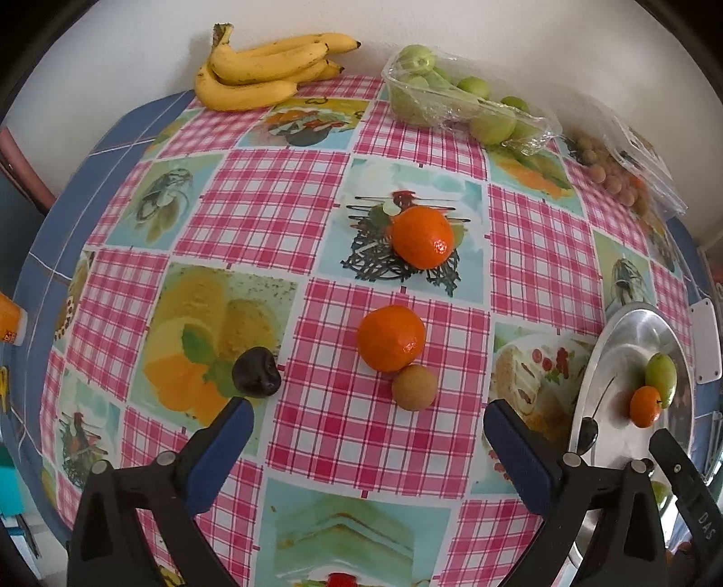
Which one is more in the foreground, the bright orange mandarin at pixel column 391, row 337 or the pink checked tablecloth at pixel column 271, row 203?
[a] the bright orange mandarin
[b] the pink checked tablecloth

a

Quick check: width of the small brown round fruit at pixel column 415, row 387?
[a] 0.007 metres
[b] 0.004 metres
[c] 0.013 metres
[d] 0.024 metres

d

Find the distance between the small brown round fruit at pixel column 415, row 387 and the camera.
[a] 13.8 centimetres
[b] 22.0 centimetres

a

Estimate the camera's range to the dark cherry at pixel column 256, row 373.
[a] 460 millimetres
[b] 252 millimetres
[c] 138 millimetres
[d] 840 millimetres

c

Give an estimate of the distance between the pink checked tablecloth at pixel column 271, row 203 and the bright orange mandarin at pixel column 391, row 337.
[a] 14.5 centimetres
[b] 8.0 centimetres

a

